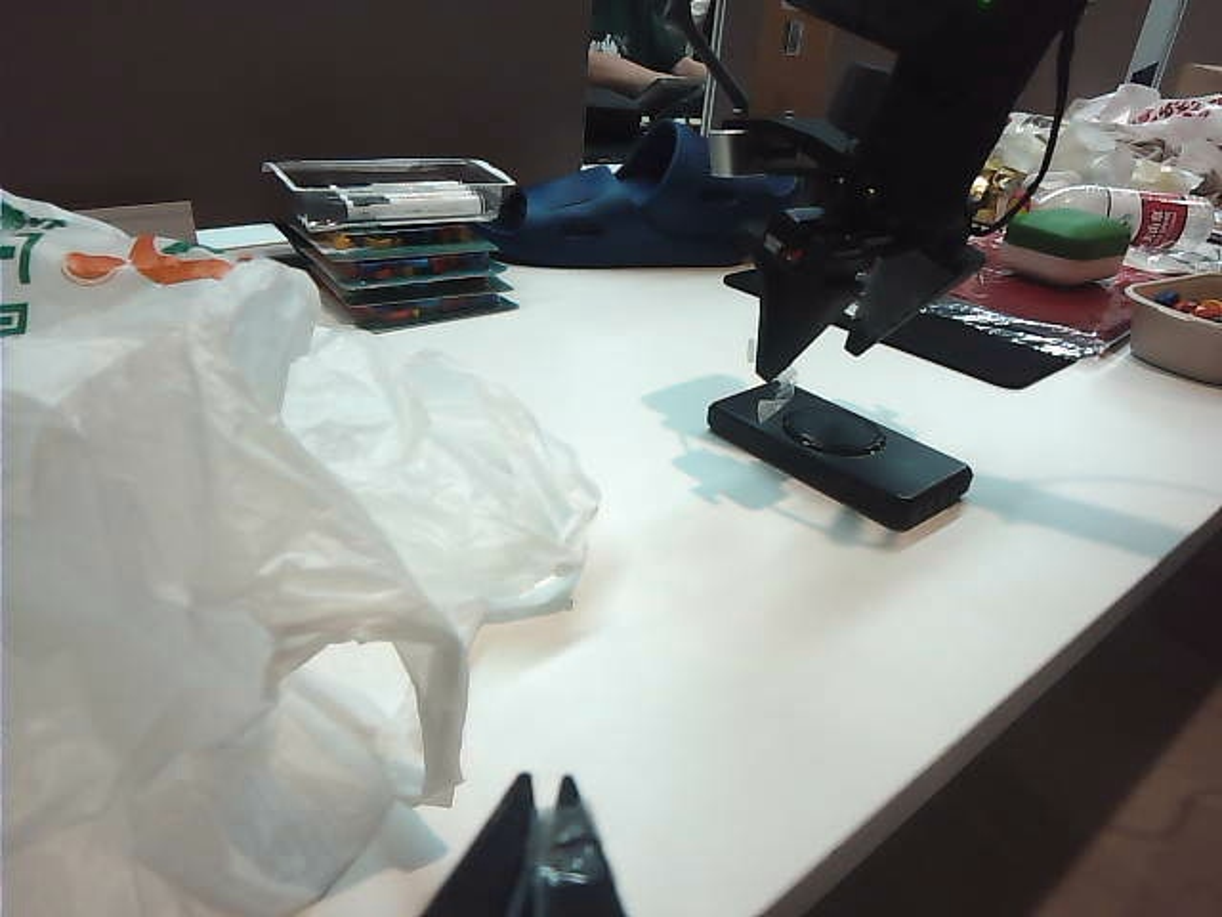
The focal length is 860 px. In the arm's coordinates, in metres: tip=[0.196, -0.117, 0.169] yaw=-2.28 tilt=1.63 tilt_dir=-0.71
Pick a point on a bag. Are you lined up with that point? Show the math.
Bag: at (212, 535)
Spot straight below the gripper: below the image
Error right in the image ≈ -0.087 m
Error up in the image ≈ 0.105 m
Image right, in the arm's axes = (cos(yaw), sin(yaw)) = (cos(-2.28), sin(-2.28)) = (-0.651, -0.759)
Image up, in the arm's axes = (-sin(yaw), cos(yaw)) = (0.759, -0.651)
Move = error right × image right + error up × image up = -0.087 × (-0.651, -0.759) + 0.105 × (0.759, -0.651) = (0.136, -0.002) m
Target = tip + move = (0.196, -0.117) + (0.136, -0.002) = (0.332, -0.119) m
Length of the move = √(0.136² + (-0.002)²) = 0.136 m
Lined up (within 0.02 m)? 0.136 ≥ 0.02, so no
